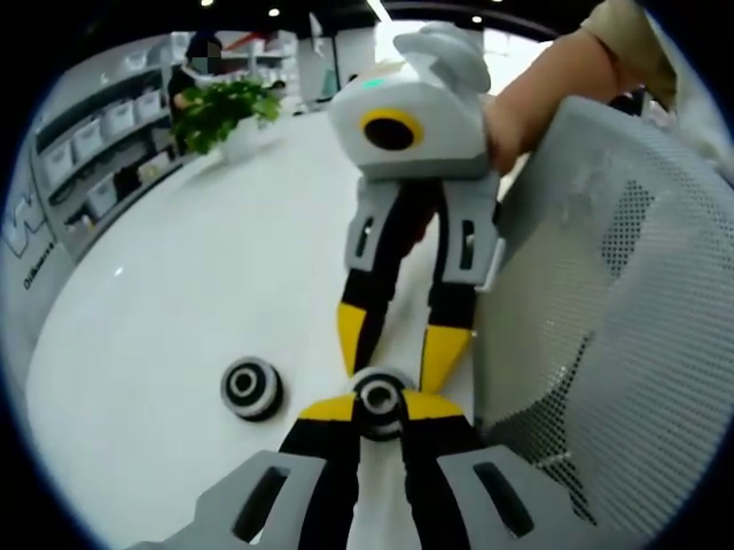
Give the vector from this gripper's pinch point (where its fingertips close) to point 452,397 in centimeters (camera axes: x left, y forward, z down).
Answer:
(-4.4, 2.0, 1.4)

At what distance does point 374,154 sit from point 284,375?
0.487 feet

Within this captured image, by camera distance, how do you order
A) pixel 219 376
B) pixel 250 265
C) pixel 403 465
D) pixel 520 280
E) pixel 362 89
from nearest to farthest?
pixel 362 89, pixel 403 465, pixel 219 376, pixel 520 280, pixel 250 265

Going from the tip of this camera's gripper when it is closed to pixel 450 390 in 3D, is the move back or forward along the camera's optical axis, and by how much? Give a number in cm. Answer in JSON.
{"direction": "forward", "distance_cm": 2.3}

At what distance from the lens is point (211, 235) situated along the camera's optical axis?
0.292 meters

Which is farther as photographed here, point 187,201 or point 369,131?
point 187,201

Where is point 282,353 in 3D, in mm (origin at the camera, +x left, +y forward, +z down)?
(68, 163, 53)

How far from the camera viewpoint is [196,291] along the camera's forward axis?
213 millimetres

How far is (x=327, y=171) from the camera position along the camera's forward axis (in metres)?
0.408

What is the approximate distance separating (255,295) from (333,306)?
0.258ft

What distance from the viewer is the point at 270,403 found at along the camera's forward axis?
12.3 centimetres

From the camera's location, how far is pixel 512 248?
0.188 meters

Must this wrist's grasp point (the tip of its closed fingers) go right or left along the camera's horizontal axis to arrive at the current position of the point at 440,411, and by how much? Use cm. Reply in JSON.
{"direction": "right", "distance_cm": 2.2}

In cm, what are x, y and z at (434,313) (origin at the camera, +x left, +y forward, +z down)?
(-2.9, 11.9, 1.6)

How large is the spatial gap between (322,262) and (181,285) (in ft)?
0.591

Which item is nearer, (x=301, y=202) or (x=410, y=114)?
(x=410, y=114)

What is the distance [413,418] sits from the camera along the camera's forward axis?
81 millimetres

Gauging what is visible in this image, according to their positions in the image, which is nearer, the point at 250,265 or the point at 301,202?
the point at 250,265

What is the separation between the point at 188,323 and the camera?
18.3 centimetres

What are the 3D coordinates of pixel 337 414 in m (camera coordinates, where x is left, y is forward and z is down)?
(0.015, 0.087, 0.053)

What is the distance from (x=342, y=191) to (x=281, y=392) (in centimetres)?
28.4

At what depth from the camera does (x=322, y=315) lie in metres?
0.185

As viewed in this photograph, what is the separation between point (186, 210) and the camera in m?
0.386

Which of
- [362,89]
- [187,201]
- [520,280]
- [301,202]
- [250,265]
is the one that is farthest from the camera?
[187,201]

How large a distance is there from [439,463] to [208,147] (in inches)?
32.54

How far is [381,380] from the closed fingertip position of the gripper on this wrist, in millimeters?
13

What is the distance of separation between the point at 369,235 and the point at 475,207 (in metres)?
0.064
